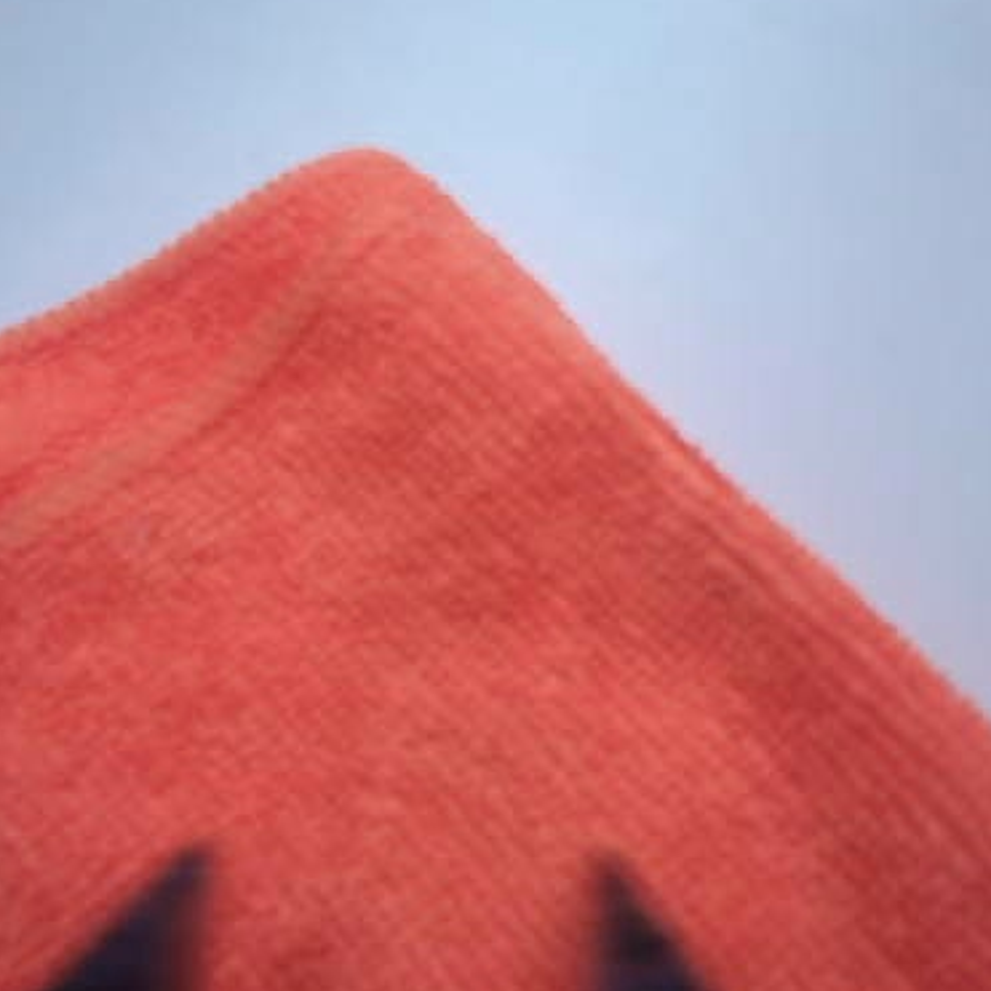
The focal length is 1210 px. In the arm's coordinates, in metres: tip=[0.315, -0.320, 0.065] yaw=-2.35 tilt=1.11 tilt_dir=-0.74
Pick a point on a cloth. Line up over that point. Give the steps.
Cloth: pixel (383, 650)
Spot straight below the gripper: (434, 966)
Offset right in the image ~ -0.008 m
Offset up in the image ~ 0.033 m
Image right, in the arm's axes = (cos(yaw), sin(yaw)) = (cos(-2.35), sin(-2.35)) = (-0.703, -0.711)
Image up, in the arm's axes = (-sin(yaw), cos(yaw)) = (0.711, -0.703)
Move = offset right * image right + offset up * image up = -0.008 * (-0.703, -0.711) + 0.033 * (0.711, -0.703) = (0.029, -0.018) m
New position = tip + move = (0.315, -0.320) + (0.029, -0.018) = (0.344, -0.338) m
Distance to move = sqrt(0.029**2 + (-0.018)**2) = 0.034 m
Already lined up (within 0.02 m)? 0.034 >= 0.02, so no
